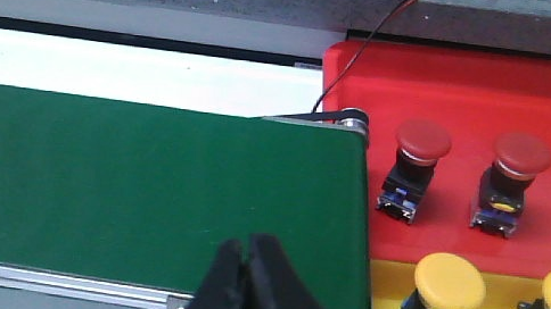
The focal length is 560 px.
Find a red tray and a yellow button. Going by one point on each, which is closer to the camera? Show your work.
Red tray: pixel (485, 95), depth ~ 54.9 cm
Yellow button: pixel (452, 289), depth ~ 31.0 cm
Depths: 31.0 < 54.9
Closer: yellow button
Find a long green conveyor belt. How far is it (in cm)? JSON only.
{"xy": [70, 184], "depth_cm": 35.8}
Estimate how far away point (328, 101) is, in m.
0.49
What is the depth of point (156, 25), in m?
0.58
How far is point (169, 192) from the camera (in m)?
0.36
